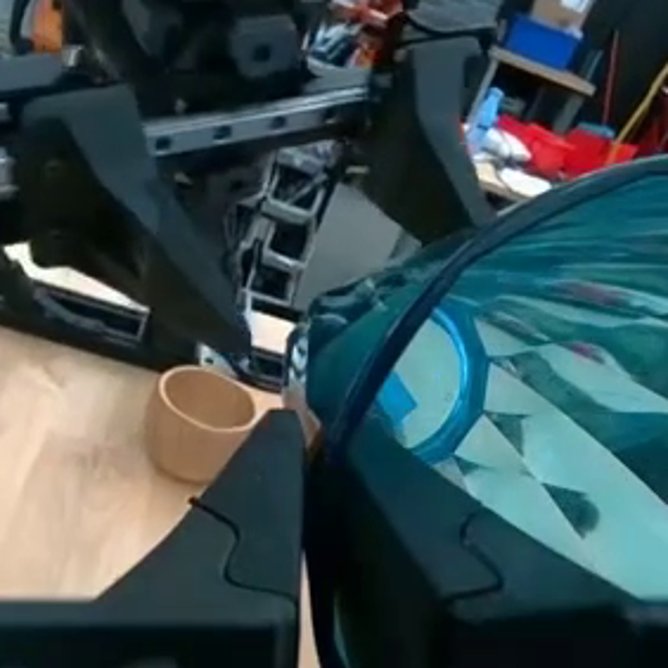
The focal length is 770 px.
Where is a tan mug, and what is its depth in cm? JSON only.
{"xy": [202, 420], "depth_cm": 65.6}
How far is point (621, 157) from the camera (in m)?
2.623
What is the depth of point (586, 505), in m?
0.132
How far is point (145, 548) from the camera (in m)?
0.560
